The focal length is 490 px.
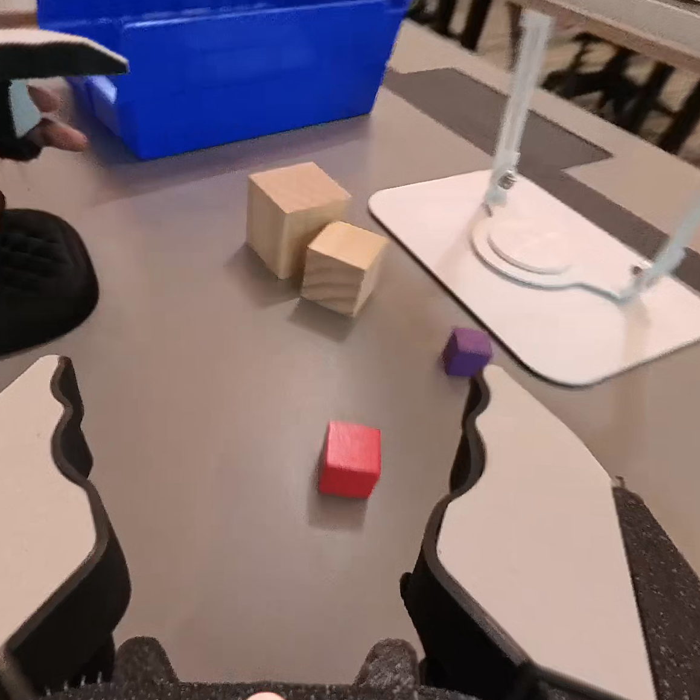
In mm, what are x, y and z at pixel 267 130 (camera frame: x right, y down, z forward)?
(-85, -209, 480)

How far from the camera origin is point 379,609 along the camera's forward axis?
7.92 inches

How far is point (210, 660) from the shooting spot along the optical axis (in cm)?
17.2

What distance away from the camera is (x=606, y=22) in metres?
0.281

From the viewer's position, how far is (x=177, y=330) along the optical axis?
11.25 inches

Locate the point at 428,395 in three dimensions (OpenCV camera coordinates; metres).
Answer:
(0.041, 0.028, 0.290)

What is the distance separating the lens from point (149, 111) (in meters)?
0.388

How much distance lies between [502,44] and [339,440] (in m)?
3.692

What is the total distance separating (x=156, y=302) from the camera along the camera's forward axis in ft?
0.982

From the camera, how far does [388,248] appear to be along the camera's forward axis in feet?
1.264

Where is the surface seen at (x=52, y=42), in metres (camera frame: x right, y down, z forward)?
(-0.147, -0.150, 0.229)

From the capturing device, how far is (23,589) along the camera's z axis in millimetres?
57

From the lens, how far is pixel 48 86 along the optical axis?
1.608 feet
